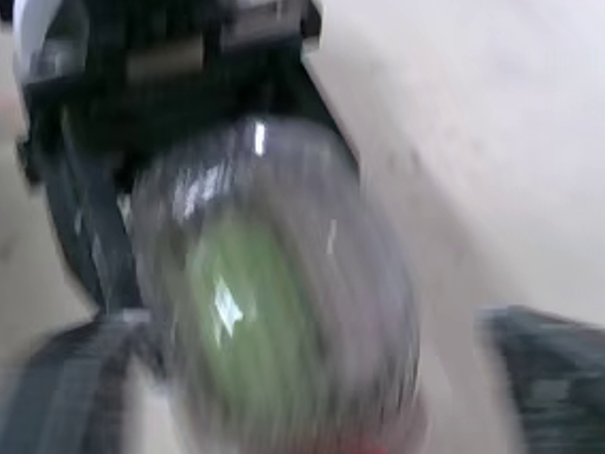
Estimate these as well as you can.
> Ignore everything else; how wide is the green soap bar in cm?
1.7 cm
> What depth would a depth sensor at the camera report for the green soap bar?
[A] 39.6 cm
[B] 12.4 cm
[C] 22.1 cm
[D] 70.8 cm
[B]
> In the real world, how long is the green soap bar?
[A] 3.5 cm
[B] 0.3 cm
[C] 1.6 cm
[D] 0.7 cm
[A]
